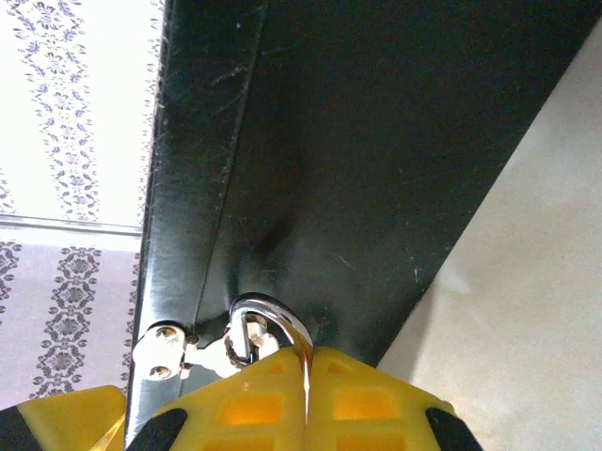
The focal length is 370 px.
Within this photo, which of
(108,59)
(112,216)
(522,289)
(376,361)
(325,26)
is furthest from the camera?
(112,216)

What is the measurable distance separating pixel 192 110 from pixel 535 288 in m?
0.09

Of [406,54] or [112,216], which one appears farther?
[112,216]

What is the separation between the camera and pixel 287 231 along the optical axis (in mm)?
88

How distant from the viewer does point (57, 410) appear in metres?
0.15

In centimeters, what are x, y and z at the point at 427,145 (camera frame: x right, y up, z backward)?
(2.9, 2.0, -8.6)

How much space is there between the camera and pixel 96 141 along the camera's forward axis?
0.55m

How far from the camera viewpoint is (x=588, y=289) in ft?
0.25

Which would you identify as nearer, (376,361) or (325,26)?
(325,26)

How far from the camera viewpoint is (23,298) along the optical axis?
66.3cm

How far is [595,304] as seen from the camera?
0.245 ft

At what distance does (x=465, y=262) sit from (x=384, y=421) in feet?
0.20

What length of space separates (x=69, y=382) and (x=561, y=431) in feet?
2.46

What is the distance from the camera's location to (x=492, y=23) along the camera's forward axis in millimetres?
72

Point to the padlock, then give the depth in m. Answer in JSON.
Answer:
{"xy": [287, 319], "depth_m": 0.090}

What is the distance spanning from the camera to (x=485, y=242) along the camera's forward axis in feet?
0.33

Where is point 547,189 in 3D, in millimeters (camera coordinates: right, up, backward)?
(58, 9, -86)

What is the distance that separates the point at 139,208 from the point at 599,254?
0.74 metres
